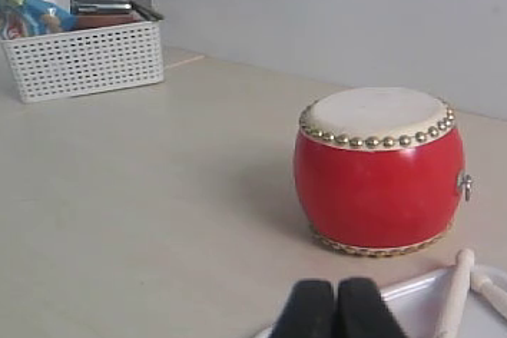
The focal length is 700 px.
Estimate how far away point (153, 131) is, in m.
0.85
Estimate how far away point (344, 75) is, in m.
0.96
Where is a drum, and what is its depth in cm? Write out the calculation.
Position in the image: (383, 181)
Edge pixels: (297, 190), (462, 151)
Size in pixels = √((462 − 297)² + (190 − 151)²) = 170 px
Actual size ≈ 13.4 cm
Distance = focal length × actual size / size in pixels = 700 × 13.4 / 170 = 55.2 cm
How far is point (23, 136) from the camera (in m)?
0.87
